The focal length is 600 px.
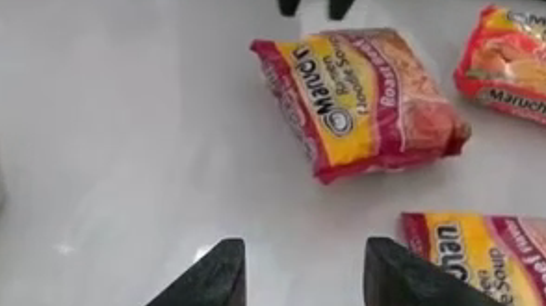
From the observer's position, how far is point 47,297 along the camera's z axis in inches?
12.42

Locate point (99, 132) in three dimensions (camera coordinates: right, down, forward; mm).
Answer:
(-117, -14, 401)

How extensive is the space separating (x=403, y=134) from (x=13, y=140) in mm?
253

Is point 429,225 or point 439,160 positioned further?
point 439,160

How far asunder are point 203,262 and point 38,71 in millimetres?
387

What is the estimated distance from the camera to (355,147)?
0.370 m

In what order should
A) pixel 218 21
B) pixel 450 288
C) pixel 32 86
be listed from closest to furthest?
1. pixel 450 288
2. pixel 32 86
3. pixel 218 21

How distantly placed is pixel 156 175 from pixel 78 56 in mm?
135

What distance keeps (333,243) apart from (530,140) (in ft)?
0.579

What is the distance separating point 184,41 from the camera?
0.475 metres

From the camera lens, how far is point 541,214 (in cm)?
38.7

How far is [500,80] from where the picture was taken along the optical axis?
16.92 inches

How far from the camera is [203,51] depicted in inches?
18.52

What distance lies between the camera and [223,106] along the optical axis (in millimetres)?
430

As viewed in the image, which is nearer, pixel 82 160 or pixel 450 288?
pixel 450 288

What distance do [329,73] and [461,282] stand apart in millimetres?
327

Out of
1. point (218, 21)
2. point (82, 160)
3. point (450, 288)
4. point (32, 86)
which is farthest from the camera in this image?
point (218, 21)

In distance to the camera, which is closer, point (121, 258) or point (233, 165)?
point (121, 258)

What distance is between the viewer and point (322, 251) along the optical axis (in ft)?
1.158

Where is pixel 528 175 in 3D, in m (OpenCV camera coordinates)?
(0.171, 0.015, 0.409)

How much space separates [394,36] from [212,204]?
0.187 meters

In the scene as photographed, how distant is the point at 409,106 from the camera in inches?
15.44

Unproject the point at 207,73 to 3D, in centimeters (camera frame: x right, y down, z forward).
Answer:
(-5.0, -6.0, 45.3)
